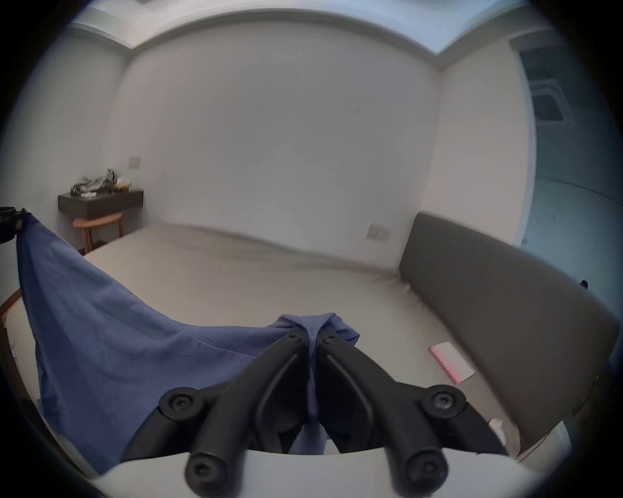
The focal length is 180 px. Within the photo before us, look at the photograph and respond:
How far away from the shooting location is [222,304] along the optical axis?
0.616 m

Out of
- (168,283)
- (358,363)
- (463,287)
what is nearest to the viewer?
(358,363)

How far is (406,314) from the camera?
0.824 m

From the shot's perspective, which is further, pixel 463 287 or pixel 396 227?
pixel 396 227

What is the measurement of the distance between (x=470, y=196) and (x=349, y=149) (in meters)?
0.826

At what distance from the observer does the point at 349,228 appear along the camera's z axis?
51.39 inches

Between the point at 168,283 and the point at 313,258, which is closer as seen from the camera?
the point at 168,283

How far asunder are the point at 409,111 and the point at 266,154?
1.121 metres

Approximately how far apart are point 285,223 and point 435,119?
1.484m

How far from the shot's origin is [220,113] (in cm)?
97.5

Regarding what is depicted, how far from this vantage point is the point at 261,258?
41.88 inches

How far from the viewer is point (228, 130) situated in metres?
1.027

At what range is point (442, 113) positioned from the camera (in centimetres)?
95.0

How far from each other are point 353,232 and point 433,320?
0.797 meters

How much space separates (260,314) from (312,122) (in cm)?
117.9

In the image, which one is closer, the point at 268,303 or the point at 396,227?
the point at 268,303

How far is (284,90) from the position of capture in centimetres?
94.6

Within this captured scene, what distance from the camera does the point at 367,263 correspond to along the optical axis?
140.0 cm

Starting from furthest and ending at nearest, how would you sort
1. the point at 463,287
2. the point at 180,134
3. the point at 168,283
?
the point at 180,134 → the point at 463,287 → the point at 168,283

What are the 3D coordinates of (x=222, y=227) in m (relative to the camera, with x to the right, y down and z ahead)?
(-0.653, -0.166, 1.261)

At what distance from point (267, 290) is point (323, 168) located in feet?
2.816

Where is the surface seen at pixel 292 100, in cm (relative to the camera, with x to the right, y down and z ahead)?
(-12.5, -101.1, 97.8)

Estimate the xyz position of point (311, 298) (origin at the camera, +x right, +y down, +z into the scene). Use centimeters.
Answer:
(0.1, 21.9, 80.8)
